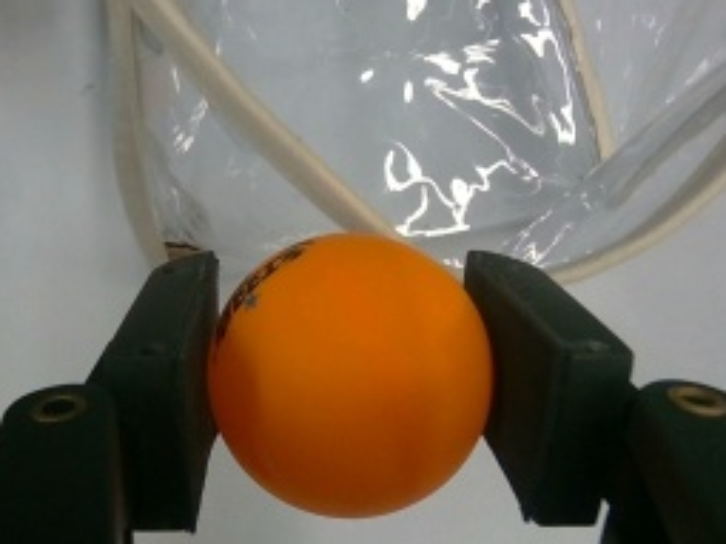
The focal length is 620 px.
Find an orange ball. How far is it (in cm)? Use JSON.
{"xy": [351, 357], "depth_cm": 8.6}
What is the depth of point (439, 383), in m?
0.087
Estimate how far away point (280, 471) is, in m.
0.091
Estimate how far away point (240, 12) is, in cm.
34.6
